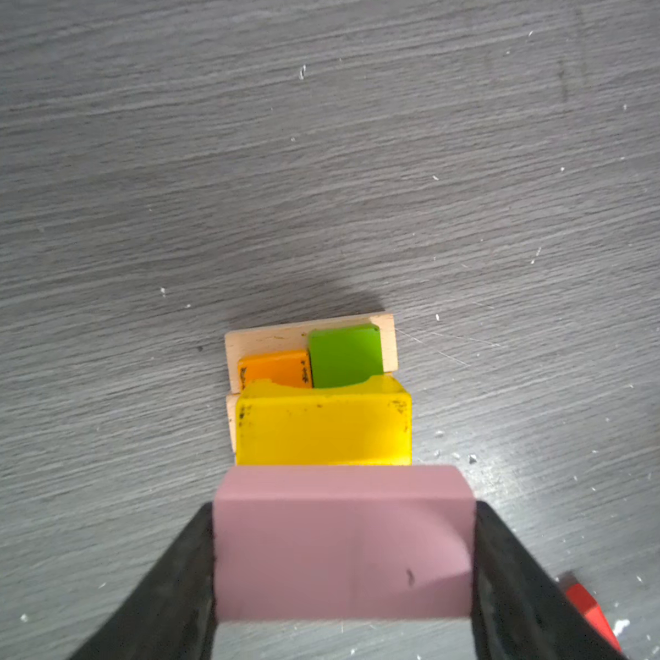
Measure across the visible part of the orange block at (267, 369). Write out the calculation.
Physical size ≈ 2.8 cm
Edges: (239, 370), (309, 368)
Size in the image = √((309 − 239)² + (370 − 368)²) = 70 px
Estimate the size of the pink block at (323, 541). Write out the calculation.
Physical size ≈ 5.6 cm
Edges: (214, 543), (473, 540)
Size in the image = √((473 − 214)² + (543 − 540)²) = 259 px
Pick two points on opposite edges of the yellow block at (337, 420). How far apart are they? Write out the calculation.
Physical size ≈ 5.7 cm
Edges: (236, 420), (410, 420)
Size in the image = 410 − 236 = 174 px
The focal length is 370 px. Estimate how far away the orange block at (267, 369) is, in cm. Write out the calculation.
Distance from the camera = focal length × physical size / size in the image = 370 × 2.8 / 70 = 14.8 cm
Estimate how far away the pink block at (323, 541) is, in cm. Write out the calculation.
Distance from the camera = focal length × physical size / size in the image = 370 × 5.6 / 259 = 8.0 cm
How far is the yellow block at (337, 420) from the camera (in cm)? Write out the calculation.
Distance from the camera = focal length × physical size / size in the image = 370 × 5.7 / 174 = 12.1 cm
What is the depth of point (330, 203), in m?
0.172
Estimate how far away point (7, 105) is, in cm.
15.5
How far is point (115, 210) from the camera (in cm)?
16.2
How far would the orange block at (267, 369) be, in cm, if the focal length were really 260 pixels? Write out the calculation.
Distance from the camera = focal length × physical size / size in the image = 260 × 2.8 / 70 = 10.4 cm
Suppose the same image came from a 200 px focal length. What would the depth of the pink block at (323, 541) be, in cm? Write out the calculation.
Distance from the camera = focal length × physical size / size in the image = 200 × 5.6 / 259 = 4.3 cm
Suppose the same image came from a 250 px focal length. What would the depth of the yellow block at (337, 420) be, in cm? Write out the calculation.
Distance from the camera = focal length × physical size / size in the image = 250 × 5.7 / 174 = 8.2 cm
